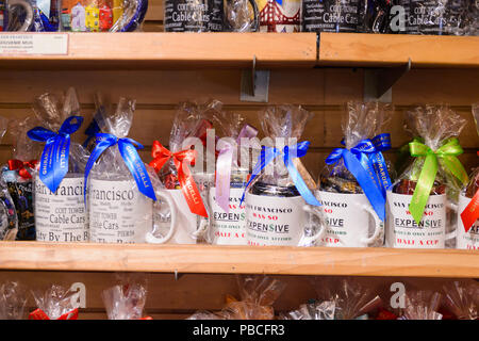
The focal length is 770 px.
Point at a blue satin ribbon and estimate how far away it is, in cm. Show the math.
Location: (290, 166)
Endpoints: (258, 158), (319, 204)
Size in the image = sqrt((319 - 258)^2 + (204 - 158)^2) = 76 px
Physical size ≈ 10.7 cm
Distance from the camera = focal length * physical size / size in the image = 770 * 10.7 / 76 = 108.4 cm
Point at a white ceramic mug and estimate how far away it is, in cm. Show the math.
Location: (122, 212)
Endpoints: (88, 203), (174, 225)
Size in the image = sqrt((174 - 88)^2 + (225 - 203)^2) = 89 px
Physical size ≈ 12.2 cm
Distance from the camera = focal length * physical size / size in the image = 770 * 12.2 / 89 = 105.6 cm
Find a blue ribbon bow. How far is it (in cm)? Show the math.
Location: (361, 173)
Endpoints: (345, 148), (384, 218)
Size in the image = sqrt((384 - 345)^2 + (218 - 148)^2) = 80 px
Physical size ≈ 11.2 cm
Distance from the camera = focal length * physical size / size in the image = 770 * 11.2 / 80 = 107.8 cm
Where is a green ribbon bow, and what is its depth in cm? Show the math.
Location: (432, 171)
Endpoints: (411, 214), (451, 139)
Size in the image = sqrt((451 - 411)^2 + (214 - 139)^2) = 85 px
Physical size ≈ 12.0 cm
Distance from the camera = focal length * physical size / size in the image = 770 * 12.0 / 85 = 108.7 cm
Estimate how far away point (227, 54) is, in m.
1.023
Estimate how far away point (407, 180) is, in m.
1.087
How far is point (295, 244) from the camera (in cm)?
106.6
